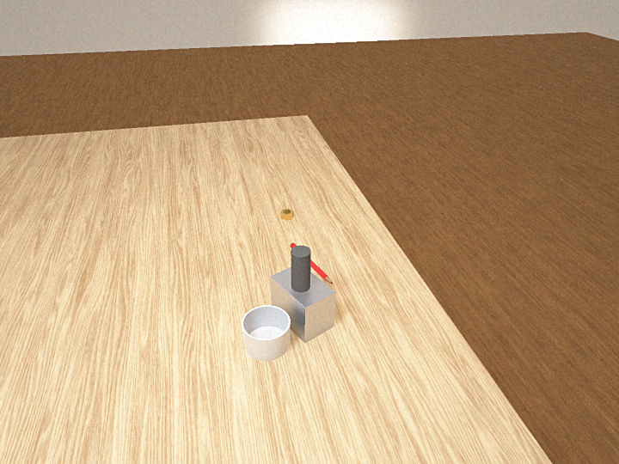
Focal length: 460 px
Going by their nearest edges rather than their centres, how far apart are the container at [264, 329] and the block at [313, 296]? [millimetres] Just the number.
8
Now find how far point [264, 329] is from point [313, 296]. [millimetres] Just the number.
76
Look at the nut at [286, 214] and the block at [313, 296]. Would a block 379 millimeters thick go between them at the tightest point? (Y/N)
N
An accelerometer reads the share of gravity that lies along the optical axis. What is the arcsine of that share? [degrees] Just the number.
34
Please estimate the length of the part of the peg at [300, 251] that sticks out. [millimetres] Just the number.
49
